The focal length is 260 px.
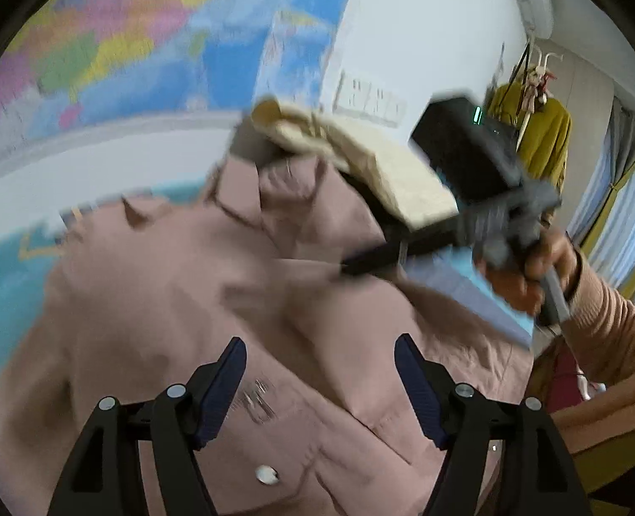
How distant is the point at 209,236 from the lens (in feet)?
0.86

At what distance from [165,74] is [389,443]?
0.43 metres

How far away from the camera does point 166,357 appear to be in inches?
5.67

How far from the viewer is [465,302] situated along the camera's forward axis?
34.0 centimetres

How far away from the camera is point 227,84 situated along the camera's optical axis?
0.28 meters

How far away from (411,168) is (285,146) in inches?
8.72

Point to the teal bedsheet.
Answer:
(7, 279)

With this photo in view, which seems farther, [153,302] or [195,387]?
[153,302]

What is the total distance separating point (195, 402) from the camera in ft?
0.21

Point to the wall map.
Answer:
(108, 47)

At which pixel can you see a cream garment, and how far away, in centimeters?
(360, 161), 34.5 centimeters

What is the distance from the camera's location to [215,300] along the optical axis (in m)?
0.20

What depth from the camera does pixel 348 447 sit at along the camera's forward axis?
0.436ft

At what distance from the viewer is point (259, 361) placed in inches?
6.79

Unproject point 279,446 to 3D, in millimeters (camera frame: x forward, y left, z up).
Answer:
(125, 23, -112)

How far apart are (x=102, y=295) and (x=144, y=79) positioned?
254 millimetres

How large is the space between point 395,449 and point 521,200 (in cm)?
17.7

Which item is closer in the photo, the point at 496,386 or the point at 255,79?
the point at 496,386

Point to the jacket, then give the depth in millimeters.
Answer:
(201,304), 187 millimeters

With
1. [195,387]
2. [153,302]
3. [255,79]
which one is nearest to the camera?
[195,387]

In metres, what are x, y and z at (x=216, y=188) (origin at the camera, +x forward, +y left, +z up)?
(0.322, 0.135, 0.094)
